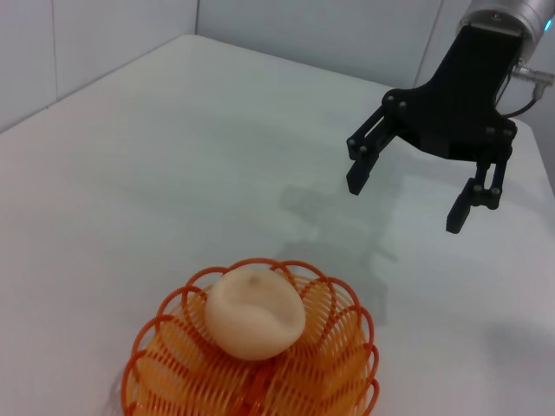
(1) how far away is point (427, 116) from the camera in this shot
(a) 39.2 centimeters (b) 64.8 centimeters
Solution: a
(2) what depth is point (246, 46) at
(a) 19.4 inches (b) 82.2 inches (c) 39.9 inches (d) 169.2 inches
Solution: c
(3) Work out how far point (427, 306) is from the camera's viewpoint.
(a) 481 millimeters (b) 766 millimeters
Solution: a
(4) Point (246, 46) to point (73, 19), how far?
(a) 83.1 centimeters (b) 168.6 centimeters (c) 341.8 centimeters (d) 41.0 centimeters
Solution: d
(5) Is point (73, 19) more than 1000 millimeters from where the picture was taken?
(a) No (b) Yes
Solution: a
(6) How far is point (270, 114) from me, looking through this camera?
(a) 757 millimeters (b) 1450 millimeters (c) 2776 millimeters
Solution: a
